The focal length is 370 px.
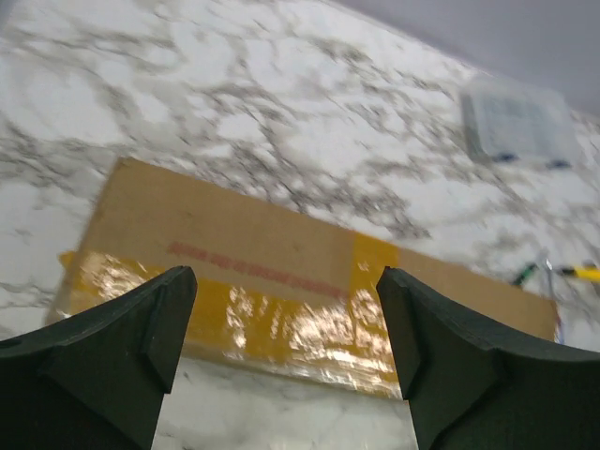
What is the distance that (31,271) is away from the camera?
1.114ft

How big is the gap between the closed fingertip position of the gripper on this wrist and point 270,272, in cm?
12.4

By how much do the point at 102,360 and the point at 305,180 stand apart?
1.296 feet

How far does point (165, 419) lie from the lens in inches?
13.65

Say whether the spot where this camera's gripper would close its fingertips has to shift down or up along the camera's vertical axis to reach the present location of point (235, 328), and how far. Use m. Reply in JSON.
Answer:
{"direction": "down", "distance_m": 0.050}

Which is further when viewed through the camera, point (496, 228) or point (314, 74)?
point (496, 228)

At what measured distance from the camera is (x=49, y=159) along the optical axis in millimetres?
368

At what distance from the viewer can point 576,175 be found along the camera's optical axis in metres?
0.655

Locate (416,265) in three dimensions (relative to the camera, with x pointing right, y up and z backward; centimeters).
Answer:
(9.8, -3.1, -31.7)

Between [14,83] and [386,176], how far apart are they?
44.0cm

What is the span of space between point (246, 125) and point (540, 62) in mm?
529

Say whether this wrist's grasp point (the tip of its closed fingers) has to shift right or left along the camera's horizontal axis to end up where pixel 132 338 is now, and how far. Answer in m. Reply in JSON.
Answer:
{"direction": "left", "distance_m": 0.037}

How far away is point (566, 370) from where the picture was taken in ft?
0.150

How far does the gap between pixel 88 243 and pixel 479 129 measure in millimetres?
536

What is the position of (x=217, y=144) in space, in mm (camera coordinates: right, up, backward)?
(-101, 100, -434)

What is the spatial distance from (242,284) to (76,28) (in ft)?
1.219

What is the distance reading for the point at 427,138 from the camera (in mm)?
552

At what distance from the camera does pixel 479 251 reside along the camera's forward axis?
0.531 meters

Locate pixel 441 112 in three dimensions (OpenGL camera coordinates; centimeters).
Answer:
(21.7, 18.5, -57.6)

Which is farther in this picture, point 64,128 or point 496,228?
point 496,228

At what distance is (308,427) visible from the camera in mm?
390

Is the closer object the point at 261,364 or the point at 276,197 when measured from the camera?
the point at 261,364

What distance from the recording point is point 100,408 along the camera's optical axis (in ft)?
0.261

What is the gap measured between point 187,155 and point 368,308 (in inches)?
10.57

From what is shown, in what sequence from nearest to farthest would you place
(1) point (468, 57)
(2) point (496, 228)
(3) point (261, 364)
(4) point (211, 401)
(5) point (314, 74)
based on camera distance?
1. (3) point (261, 364)
2. (4) point (211, 401)
3. (5) point (314, 74)
4. (2) point (496, 228)
5. (1) point (468, 57)

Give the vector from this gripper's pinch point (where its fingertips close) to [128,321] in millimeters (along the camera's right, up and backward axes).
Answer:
(-37, -4, 57)

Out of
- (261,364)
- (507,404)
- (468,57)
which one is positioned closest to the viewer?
(507,404)
